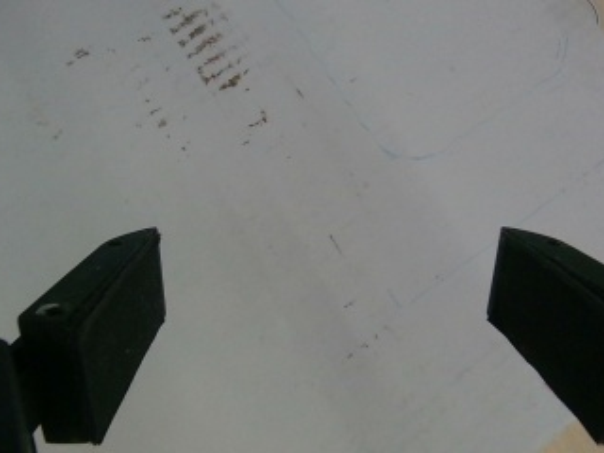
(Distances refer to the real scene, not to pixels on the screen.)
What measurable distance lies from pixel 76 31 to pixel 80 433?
0.290 m

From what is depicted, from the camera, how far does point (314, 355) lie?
0.256 m

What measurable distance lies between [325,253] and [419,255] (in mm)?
63

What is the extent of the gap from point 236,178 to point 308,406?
0.151m

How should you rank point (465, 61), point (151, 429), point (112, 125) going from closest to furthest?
1. point (151, 429)
2. point (112, 125)
3. point (465, 61)

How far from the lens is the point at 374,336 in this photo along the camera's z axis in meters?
0.262

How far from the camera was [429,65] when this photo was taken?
0.296 m

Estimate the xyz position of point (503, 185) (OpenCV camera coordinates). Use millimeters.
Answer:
(139, -28, 288)

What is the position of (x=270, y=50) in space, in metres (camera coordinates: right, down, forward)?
(-0.022, -0.123, 0.285)

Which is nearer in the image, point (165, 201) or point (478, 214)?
point (165, 201)

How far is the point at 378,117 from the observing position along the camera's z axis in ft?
0.938

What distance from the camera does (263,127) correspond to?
27.6cm

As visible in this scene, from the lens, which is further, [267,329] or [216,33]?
[216,33]

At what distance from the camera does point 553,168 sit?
0.964ft

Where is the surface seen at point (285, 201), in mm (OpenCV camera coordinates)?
(-11, -17, 270)

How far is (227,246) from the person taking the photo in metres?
0.261

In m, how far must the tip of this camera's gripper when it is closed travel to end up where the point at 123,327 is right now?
0.055

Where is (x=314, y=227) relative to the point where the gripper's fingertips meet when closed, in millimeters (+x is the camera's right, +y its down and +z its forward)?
(3, -6, 156)

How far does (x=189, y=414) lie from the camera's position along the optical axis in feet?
0.799

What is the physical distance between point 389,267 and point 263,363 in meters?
0.101

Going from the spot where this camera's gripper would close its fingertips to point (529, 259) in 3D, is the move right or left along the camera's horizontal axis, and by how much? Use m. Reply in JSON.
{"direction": "right", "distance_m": 0.041}

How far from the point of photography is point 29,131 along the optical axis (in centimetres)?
25.9

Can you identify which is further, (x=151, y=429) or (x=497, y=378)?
(x=497, y=378)

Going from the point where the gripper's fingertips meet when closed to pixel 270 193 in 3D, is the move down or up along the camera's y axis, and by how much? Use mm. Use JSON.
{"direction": "up", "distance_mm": 28}

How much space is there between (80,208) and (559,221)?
320 mm

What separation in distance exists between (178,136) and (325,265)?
129mm

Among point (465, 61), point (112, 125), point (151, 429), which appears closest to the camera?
point (151, 429)
